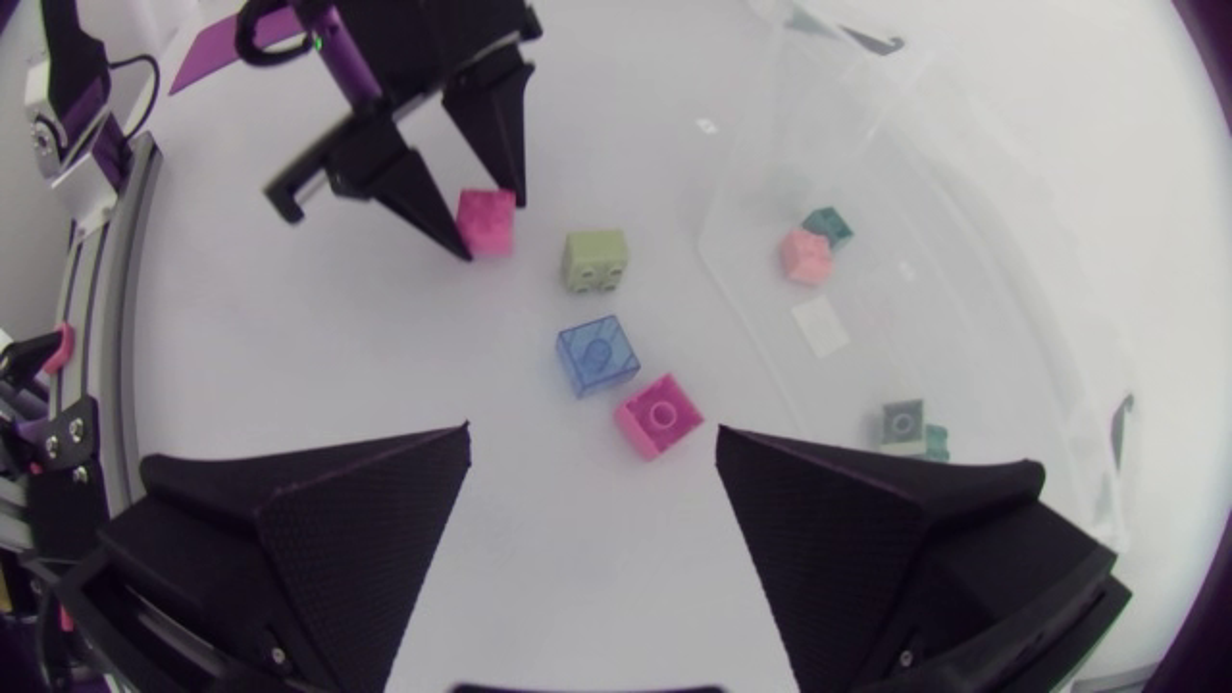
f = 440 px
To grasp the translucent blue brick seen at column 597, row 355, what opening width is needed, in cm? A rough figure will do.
3
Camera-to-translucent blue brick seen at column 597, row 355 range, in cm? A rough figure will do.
22
